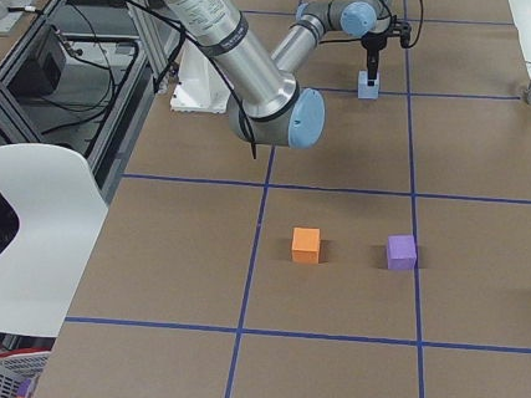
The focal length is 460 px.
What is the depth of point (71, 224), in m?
1.63
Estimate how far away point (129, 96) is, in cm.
255.3
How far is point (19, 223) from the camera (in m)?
1.61
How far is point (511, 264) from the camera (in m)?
1.11
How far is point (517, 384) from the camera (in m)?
0.95
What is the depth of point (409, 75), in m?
1.51
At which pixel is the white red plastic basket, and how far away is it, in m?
(1, 387), 1.662 m
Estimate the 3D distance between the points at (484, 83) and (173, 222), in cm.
105.0
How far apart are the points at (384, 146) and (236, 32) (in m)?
0.68
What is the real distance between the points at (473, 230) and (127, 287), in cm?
85.3
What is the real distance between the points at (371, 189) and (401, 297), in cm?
31.6
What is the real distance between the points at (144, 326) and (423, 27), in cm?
134.1
